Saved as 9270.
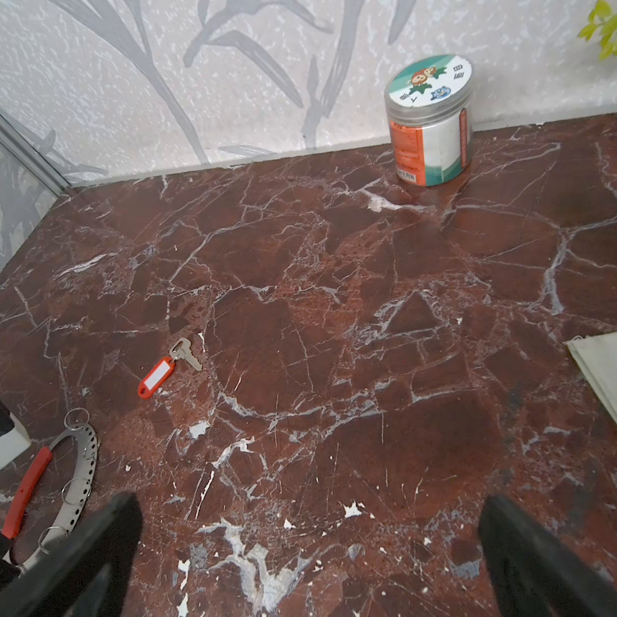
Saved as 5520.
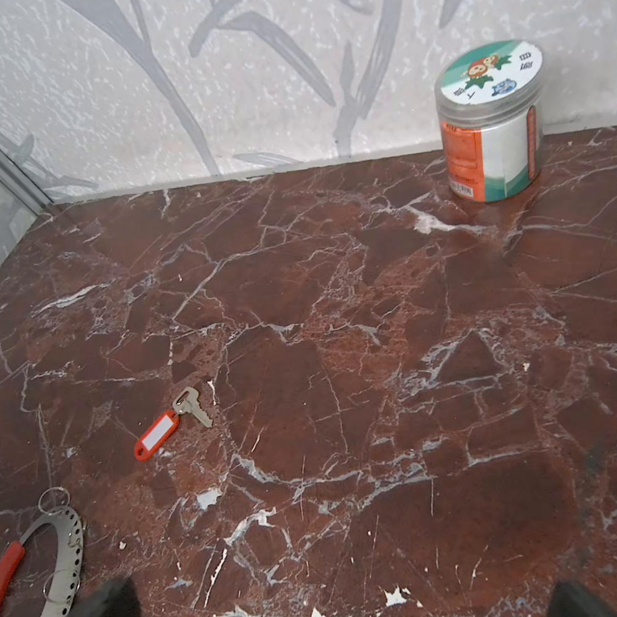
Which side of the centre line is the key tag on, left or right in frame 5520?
Left
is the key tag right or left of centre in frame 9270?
Left
